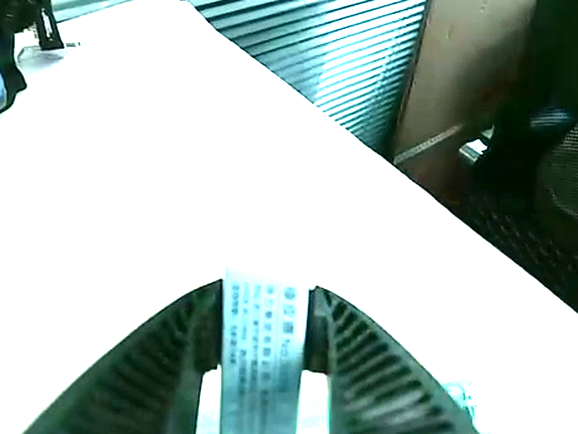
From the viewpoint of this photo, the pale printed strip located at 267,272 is 12.8 centimeters away.
